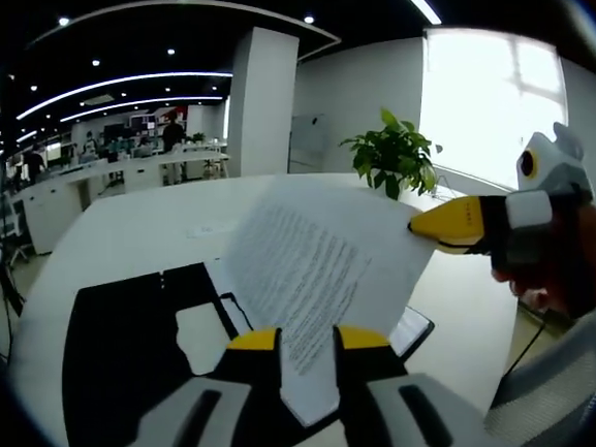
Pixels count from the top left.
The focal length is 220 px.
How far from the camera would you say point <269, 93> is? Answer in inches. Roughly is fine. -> 100 inches
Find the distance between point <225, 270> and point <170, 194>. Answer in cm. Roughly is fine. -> 61 centimeters
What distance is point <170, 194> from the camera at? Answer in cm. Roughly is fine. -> 75 centimeters
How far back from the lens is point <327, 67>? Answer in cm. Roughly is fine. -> 294 centimeters
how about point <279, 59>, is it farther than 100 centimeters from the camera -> yes
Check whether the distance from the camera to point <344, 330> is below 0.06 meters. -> no
